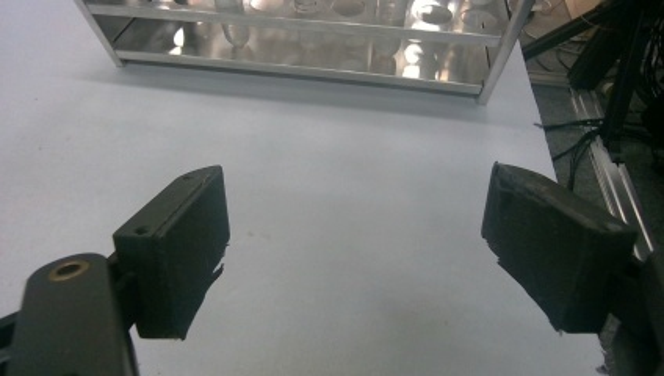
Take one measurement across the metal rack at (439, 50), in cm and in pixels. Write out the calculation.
Physical size ≈ 24.3 cm
Opposite edges: (107, 51), (511, 51)
Size in pixels = 511 − 107 = 404 px
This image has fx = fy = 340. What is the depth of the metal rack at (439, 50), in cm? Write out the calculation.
Distance = focal length × physical size / size in pixels = 340 × 24.3 / 404 = 20.5 cm
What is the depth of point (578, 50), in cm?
133.7
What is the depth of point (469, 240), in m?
0.153
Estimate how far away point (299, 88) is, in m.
0.213
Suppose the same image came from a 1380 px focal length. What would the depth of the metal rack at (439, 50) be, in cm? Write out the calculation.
Distance = focal length × physical size / size in pixels = 1380 × 24.3 / 404 = 83.0 cm
